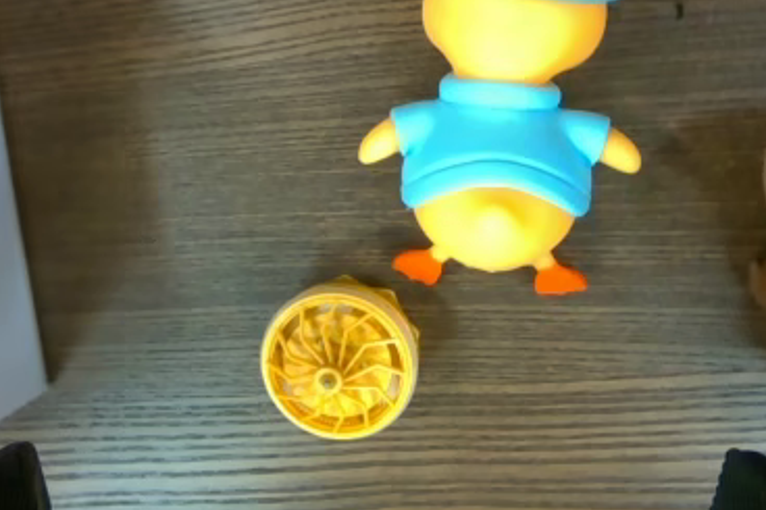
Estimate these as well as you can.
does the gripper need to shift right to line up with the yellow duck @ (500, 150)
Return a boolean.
True
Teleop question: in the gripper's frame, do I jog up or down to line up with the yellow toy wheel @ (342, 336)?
down
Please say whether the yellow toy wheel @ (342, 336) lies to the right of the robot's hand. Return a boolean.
False
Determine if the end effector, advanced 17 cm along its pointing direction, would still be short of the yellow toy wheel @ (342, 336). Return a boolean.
False
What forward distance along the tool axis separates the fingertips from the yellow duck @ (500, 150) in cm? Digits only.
9.9
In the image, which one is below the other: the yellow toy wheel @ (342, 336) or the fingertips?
The fingertips
